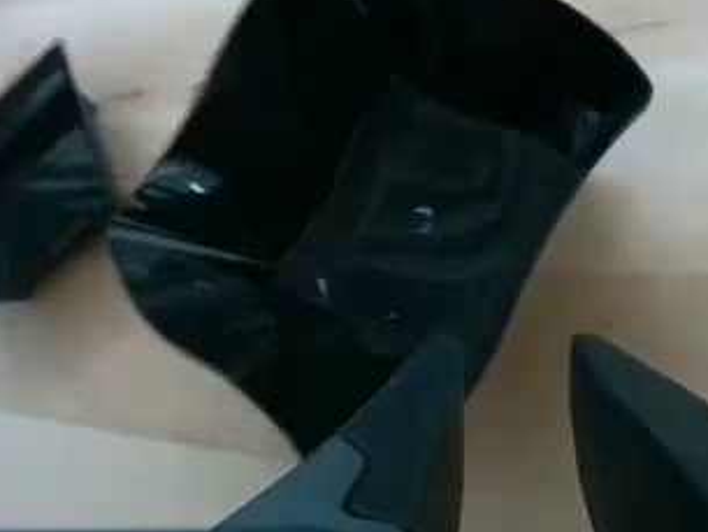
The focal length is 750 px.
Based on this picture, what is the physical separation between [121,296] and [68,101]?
59 millimetres

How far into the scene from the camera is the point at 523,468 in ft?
0.462

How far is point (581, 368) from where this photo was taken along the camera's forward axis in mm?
95

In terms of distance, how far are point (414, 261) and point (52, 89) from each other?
0.419 feet

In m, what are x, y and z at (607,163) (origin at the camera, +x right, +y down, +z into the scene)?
(0.051, -0.020, 0.145)

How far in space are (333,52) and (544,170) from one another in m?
0.052

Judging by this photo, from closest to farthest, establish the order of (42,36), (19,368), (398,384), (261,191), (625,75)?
(398,384) → (625,75) → (261,191) → (19,368) → (42,36)

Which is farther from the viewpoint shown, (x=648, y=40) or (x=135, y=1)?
(x=135, y=1)

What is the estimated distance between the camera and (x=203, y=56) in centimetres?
21.8

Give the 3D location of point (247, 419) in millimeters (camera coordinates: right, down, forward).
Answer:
(-24, 35, 180)

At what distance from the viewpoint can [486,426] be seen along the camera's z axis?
14.7 centimetres

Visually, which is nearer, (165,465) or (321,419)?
(321,419)

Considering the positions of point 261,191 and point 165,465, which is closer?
point 261,191

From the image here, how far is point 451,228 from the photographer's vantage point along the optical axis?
0.159m

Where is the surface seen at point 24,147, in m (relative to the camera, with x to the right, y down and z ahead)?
(-0.094, -0.035, 0.233)

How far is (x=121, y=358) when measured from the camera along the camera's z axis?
20.7 cm

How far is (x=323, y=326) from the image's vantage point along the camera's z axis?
6.49 inches

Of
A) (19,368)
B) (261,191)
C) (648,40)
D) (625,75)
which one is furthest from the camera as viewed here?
(19,368)

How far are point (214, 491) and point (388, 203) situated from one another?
7.7 centimetres

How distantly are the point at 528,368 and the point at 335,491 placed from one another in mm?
88

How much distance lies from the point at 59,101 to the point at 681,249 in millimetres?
176

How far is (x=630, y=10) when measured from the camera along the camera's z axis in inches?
5.90

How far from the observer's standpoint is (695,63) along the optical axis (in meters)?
0.139
